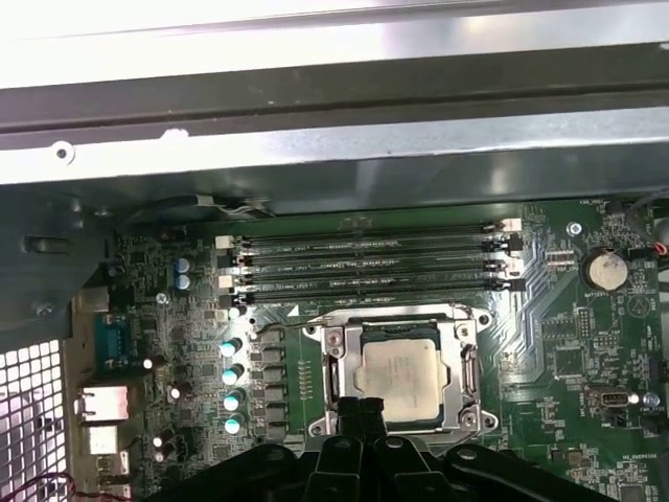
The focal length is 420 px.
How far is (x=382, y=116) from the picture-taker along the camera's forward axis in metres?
0.079

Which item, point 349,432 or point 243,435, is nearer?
point 349,432

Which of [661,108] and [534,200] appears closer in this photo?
[661,108]

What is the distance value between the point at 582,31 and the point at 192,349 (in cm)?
21.8

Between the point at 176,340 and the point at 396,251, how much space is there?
5.16 inches

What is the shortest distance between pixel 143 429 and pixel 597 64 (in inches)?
9.98

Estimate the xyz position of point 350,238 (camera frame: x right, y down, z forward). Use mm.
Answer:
(10, -9, 226)

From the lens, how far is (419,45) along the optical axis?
79 mm

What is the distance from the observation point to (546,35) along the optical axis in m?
0.078

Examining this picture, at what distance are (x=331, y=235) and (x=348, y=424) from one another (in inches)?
4.49

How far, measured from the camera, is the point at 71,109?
8.1cm

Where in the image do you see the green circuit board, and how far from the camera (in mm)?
[564,344], 223 mm

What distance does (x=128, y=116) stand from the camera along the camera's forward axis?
0.264 feet

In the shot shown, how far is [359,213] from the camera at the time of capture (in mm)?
223

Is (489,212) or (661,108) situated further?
(489,212)

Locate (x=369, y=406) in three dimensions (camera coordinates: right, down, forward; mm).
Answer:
(13, 52, 144)

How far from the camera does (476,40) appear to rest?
79 millimetres

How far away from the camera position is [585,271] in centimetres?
22.0
